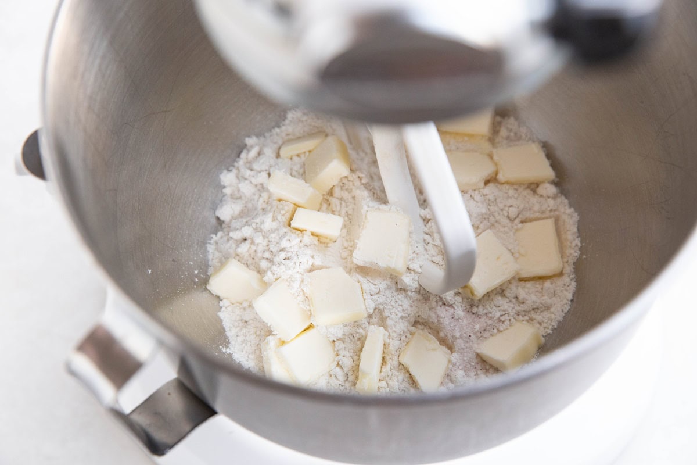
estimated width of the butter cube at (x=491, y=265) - 1.9 cm.
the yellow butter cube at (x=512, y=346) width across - 1.7 cm.
